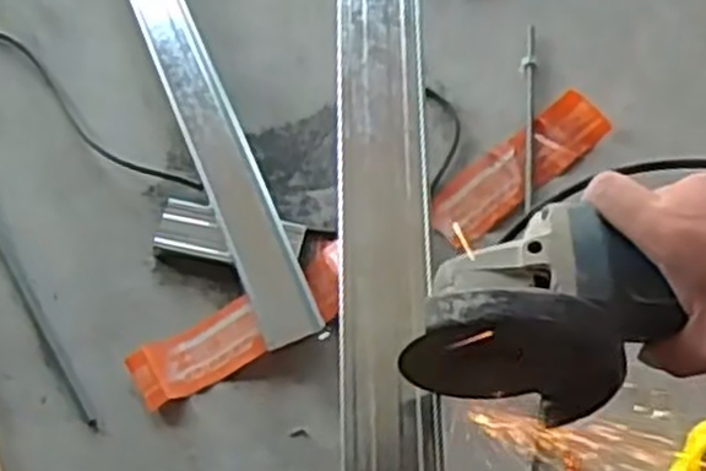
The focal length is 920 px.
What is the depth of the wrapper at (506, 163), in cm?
80.0
